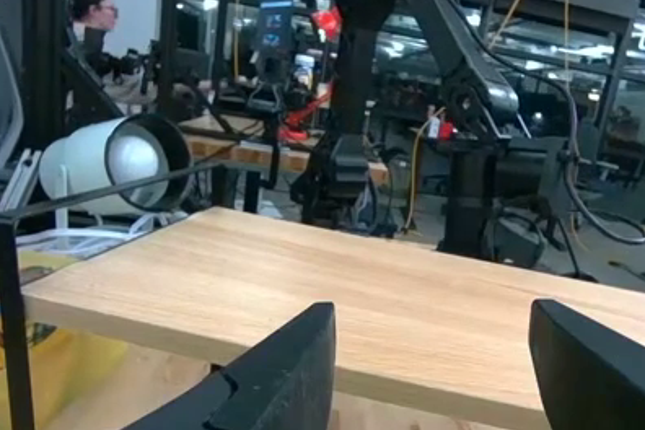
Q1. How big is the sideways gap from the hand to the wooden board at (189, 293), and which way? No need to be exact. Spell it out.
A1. Left four inches

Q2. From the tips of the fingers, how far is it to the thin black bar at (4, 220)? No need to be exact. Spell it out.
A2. Eight inches

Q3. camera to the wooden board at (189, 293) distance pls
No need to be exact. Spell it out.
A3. Ten inches

